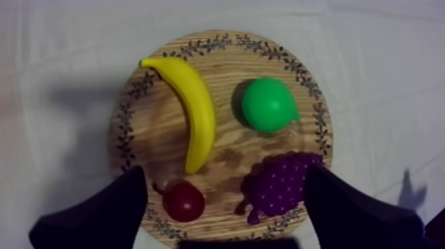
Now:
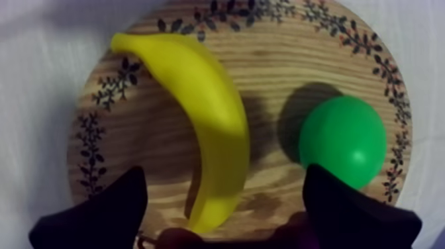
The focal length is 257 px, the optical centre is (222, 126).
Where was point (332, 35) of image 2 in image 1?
[254, 51]
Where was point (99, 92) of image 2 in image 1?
[132, 90]
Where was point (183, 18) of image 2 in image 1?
[175, 51]
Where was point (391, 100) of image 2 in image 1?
[301, 83]
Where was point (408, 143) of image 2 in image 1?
[325, 110]
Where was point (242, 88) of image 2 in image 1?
[209, 85]
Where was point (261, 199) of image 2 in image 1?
[229, 153]
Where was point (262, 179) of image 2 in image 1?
[228, 139]
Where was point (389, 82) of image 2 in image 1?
[297, 73]
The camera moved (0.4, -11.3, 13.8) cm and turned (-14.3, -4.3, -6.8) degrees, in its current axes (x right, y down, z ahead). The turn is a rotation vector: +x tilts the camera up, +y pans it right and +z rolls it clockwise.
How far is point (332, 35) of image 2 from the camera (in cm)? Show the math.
Same point in image 1: (254, 51)
Lens distortion: too large to triangulate
Estimated depth ~ 18.0 cm
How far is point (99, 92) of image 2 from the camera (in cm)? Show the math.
Same point in image 1: (132, 90)
Lens distortion: too large to triangulate
Estimated depth ~ 16.4 cm
